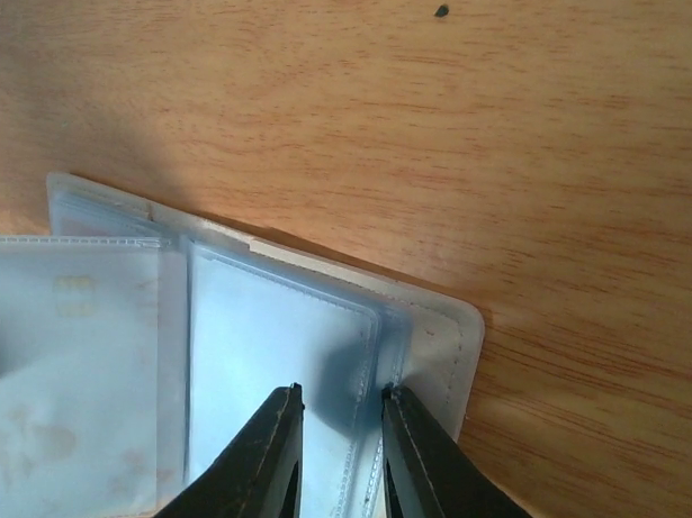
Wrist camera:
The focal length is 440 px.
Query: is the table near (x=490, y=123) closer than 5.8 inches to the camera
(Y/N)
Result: Y
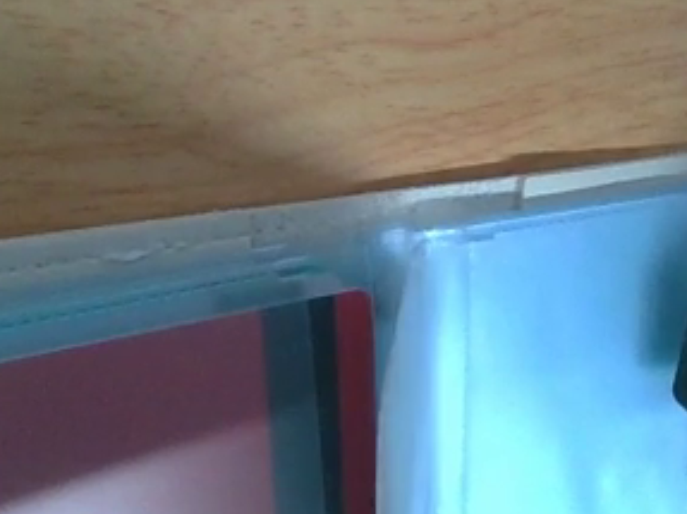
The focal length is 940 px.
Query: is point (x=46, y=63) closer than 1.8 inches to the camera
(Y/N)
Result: N
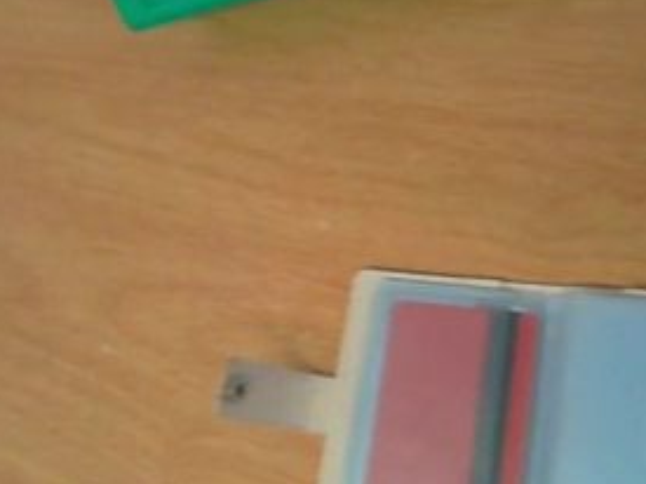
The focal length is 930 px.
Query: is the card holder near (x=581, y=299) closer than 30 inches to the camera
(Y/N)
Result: Y
